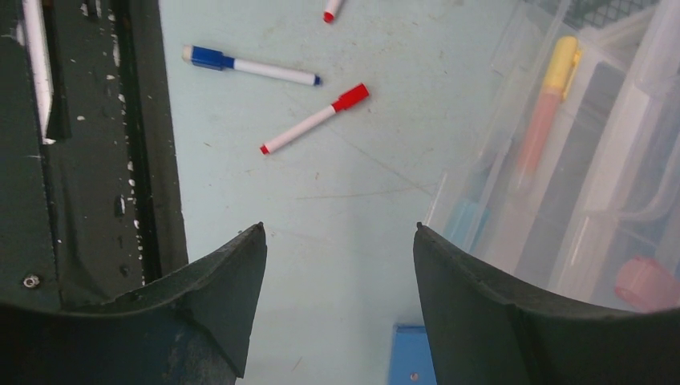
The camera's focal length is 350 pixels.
If the red-capped marker at <355, 95> and the blue-capped marker at <206, 58> are sorted by x with reverse=True, which ends up last, the blue-capped marker at <206, 58> or the red-capped marker at <355, 95>?
The blue-capped marker
Trading the positions of the blue-capped marker at <206, 58> and the red-capped marker at <355, 95>, which of them, the red-capped marker at <355, 95> or the blue-capped marker at <206, 58>, moves to the right?
The blue-capped marker
